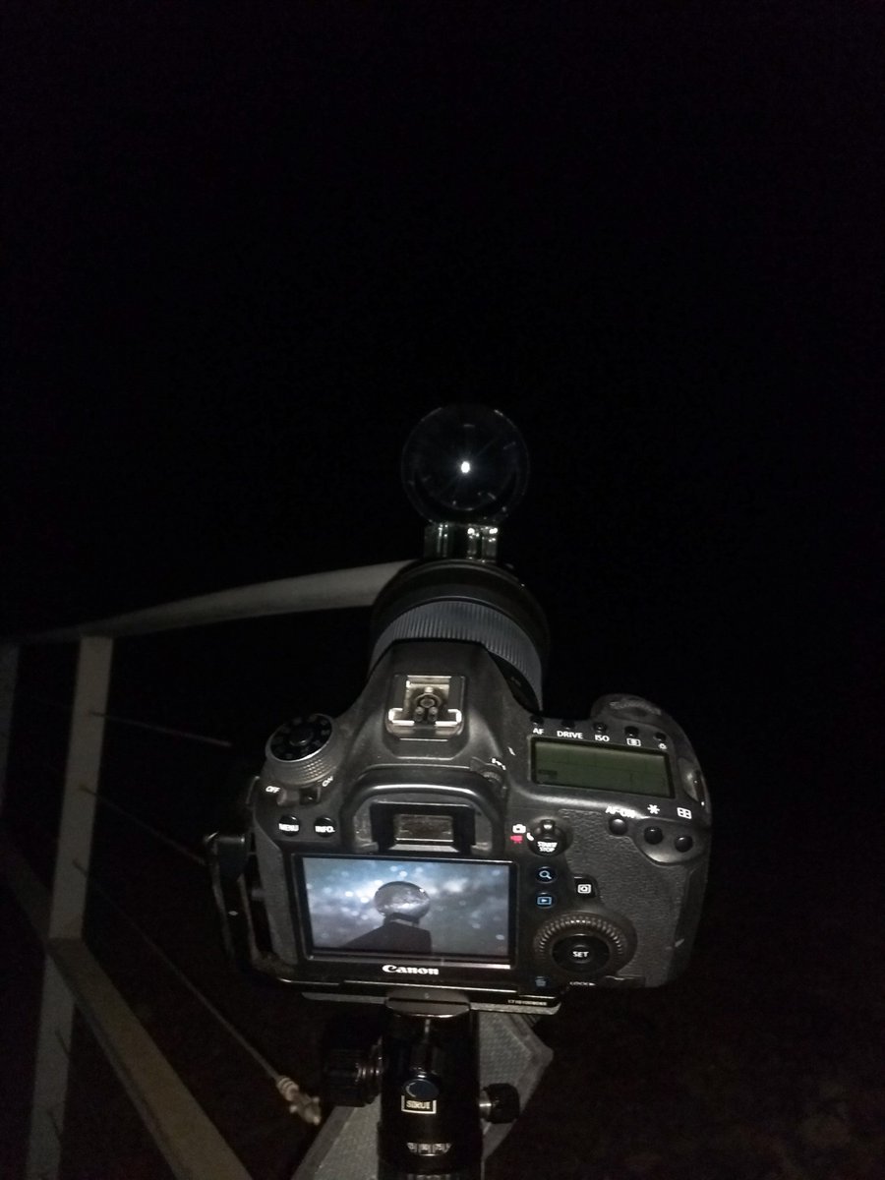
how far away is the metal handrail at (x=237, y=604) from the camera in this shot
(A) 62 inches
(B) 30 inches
(B)
